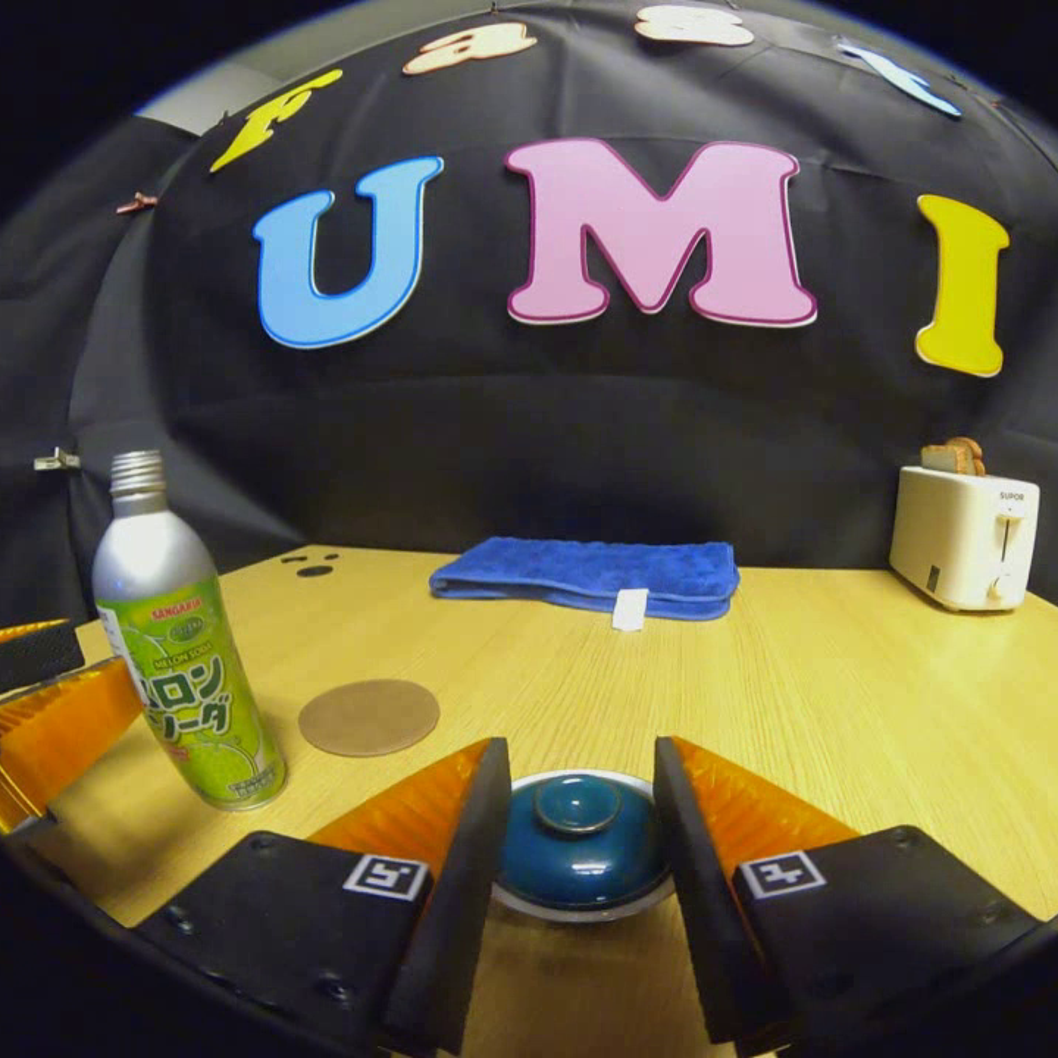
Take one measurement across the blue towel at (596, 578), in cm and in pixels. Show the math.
Physical size ≈ 36.8 cm
Endpoints: (435, 574), (736, 582)
Apparent size = √((736 - 435)² + (582 - 574)²) = 301 px
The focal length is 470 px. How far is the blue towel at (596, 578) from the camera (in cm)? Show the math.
Depth = focal length × physical size / apparent size = 470 × 36.8 / 301 = 57.5 cm
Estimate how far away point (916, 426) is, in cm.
50.9
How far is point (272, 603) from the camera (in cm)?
50.2
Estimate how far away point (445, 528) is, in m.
0.700
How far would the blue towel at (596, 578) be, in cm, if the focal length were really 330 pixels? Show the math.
Depth = focal length × physical size / apparent size = 330 × 36.8 / 301 = 40.3 cm
